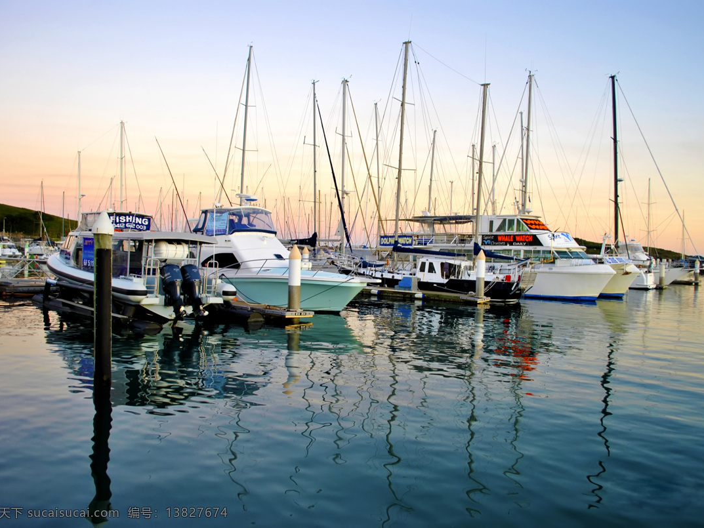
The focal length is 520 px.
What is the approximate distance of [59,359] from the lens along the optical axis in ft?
39.9

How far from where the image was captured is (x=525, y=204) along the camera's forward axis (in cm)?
4207

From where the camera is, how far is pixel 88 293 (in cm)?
1759

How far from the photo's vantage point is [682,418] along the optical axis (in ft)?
28.1

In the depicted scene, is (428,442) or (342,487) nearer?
(342,487)

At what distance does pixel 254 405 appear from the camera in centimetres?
874

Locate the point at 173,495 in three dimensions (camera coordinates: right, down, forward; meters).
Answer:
(-1.91, 2.48, 5.58)

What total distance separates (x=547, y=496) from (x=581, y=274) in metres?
30.3

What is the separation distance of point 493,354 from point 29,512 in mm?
11393

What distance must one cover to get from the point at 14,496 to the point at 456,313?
802 inches

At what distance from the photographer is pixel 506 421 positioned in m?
8.20

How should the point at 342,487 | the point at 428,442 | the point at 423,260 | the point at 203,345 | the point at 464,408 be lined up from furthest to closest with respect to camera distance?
the point at 423,260 > the point at 203,345 > the point at 464,408 > the point at 428,442 > the point at 342,487

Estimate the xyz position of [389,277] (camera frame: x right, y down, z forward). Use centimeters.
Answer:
(235, 82, 3237)

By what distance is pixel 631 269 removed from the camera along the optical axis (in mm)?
36567

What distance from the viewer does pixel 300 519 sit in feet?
16.8

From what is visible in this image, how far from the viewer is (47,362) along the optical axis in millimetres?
11745

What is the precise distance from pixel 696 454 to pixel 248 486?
6.00 meters

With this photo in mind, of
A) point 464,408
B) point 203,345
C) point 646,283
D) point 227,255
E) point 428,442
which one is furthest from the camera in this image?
point 646,283

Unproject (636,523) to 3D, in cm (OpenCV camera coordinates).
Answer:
(287, 263, 519)

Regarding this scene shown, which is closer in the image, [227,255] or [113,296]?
[113,296]

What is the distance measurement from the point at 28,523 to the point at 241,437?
2687 mm

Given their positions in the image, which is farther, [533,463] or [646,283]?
[646,283]

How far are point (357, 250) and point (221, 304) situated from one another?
98.2 ft
